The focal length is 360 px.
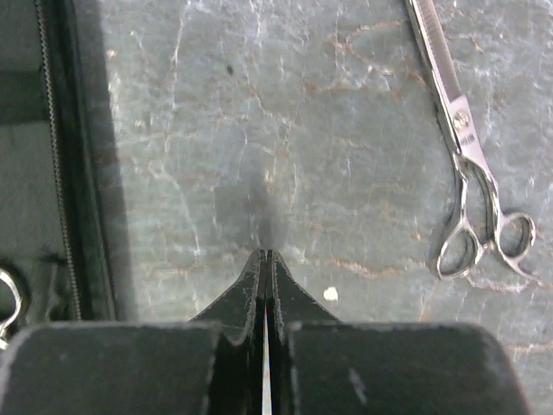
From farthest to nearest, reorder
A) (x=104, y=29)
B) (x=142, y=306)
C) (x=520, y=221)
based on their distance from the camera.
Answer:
(x=520, y=221), (x=142, y=306), (x=104, y=29)

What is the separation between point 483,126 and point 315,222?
8.9cm

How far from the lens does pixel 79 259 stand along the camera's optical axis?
0.137 meters

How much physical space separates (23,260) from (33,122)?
5.3cm

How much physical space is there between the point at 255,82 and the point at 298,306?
0.091 metres

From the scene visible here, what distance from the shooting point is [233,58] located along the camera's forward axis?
5.37 inches

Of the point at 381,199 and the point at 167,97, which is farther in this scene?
the point at 381,199

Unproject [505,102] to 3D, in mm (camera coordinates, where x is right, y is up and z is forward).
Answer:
(104, 48, 161)

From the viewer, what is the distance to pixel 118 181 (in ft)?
0.458

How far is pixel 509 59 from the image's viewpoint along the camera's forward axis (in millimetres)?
156

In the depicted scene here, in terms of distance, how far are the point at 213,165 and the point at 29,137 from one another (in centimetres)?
6.7

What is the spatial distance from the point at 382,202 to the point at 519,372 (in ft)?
0.460

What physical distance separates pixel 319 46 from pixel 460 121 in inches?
2.69

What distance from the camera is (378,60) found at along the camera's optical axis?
0.146m

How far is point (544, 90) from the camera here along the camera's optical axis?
163mm

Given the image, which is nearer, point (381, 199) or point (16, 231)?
point (16, 231)

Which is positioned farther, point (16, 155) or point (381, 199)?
point (381, 199)

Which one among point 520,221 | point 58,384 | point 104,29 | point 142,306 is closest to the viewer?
point 58,384

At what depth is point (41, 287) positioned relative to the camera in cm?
13.5

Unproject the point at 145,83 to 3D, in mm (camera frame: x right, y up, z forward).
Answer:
(-50, 47, 133)

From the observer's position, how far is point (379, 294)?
0.570ft

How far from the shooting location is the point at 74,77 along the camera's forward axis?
0.126 meters

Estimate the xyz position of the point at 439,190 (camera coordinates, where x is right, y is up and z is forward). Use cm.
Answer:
(7.6, 0.8, 16.6)
